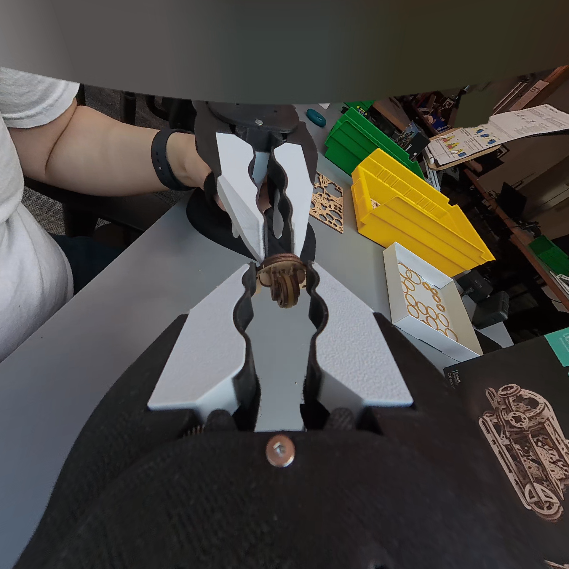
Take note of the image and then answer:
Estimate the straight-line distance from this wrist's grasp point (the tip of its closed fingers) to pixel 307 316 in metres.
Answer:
0.16

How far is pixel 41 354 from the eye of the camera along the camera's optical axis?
6.42 inches

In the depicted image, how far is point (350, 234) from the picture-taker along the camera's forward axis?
477mm

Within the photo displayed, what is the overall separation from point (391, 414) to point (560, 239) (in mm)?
4531

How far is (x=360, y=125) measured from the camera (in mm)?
763

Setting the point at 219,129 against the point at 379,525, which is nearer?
the point at 379,525

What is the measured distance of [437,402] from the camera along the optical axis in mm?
63

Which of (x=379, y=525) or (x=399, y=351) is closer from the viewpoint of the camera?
(x=379, y=525)

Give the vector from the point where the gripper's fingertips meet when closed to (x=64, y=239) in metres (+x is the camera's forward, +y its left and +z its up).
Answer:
(0.201, 0.324, 0.054)

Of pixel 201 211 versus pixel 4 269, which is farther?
pixel 201 211

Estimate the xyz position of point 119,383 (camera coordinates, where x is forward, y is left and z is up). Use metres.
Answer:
(0.068, 0.047, -0.028)

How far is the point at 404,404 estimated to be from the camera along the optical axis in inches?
2.47

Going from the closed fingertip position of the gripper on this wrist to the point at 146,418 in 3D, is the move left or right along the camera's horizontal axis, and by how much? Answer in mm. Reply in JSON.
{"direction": "left", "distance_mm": 33}

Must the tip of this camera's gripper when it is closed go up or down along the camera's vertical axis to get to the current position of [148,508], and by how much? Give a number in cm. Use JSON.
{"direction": "down", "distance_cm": 5.3}

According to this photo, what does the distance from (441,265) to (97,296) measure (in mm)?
609

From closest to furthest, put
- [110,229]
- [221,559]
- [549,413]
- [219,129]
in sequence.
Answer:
[221,559] → [219,129] → [549,413] → [110,229]

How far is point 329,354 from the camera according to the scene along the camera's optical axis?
77 millimetres

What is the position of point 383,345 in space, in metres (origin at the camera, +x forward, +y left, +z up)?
(0.080, -0.033, -0.020)

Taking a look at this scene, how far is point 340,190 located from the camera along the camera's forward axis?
567mm

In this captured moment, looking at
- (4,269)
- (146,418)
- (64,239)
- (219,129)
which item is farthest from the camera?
(64,239)

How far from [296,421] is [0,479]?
0.19 metres

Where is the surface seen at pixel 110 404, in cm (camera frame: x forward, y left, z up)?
(6.3, 4.6, -3.2)

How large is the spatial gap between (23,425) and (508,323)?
2.48 metres

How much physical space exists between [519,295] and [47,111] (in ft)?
9.53

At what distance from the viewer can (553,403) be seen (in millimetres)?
252

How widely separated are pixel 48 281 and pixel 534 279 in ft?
8.37

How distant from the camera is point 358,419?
0.215 feet
